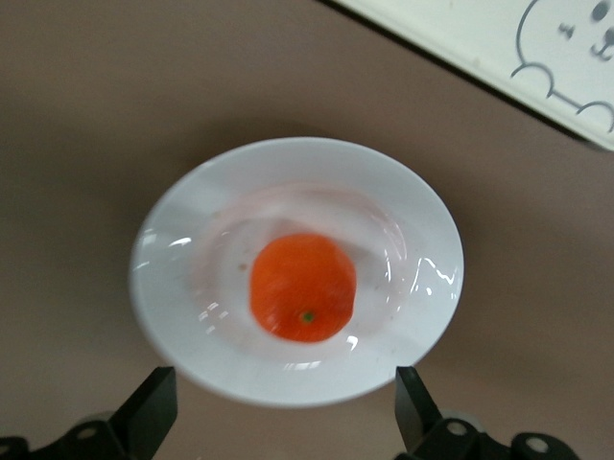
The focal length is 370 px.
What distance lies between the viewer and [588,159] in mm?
261

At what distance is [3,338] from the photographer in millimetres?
298

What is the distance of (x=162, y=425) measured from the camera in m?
0.137

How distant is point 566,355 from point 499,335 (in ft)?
0.278

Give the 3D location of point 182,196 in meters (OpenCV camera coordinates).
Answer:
(-0.076, -0.022, 0.223)

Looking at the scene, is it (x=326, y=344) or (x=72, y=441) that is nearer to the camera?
(x=72, y=441)

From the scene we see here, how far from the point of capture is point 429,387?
1.186ft

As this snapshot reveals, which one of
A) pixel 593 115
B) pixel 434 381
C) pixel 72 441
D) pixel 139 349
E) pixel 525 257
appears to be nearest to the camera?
pixel 72 441

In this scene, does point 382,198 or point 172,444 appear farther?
point 172,444

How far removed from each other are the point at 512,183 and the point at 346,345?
17.4cm

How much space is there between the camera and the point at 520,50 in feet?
0.713

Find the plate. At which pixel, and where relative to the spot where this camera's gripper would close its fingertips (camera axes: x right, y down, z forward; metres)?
[191, 210], offset (-0.065, -0.077, 0.071)

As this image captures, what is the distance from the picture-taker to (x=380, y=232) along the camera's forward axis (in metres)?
0.263

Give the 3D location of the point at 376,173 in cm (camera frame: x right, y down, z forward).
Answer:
(4.1, -3.7, 22.9)

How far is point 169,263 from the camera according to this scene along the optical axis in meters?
0.254

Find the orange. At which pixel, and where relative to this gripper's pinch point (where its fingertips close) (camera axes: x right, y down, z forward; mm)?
[302, 287], offset (6, -29, 65)

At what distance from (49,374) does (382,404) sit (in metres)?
0.301

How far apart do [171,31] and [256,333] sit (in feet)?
0.707

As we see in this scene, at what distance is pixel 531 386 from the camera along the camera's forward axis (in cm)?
36.7
